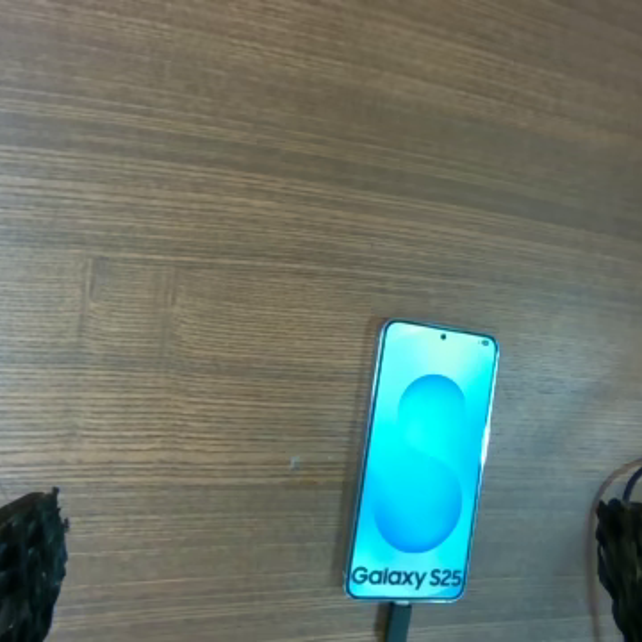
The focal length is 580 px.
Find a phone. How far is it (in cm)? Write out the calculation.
Position in the image: (436, 364)
Edges: (404, 599), (442, 327)
Span in pixels = sqrt((442 - 404)^2 + (599 - 327)^2) = 275 px
Real span ≈ 14.4 cm
Depth = focal length * real span / span in pixels = 580 * 14.4 / 275 = 30.4 cm
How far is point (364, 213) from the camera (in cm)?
30.7
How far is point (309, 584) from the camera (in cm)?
29.4
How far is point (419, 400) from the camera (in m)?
0.306
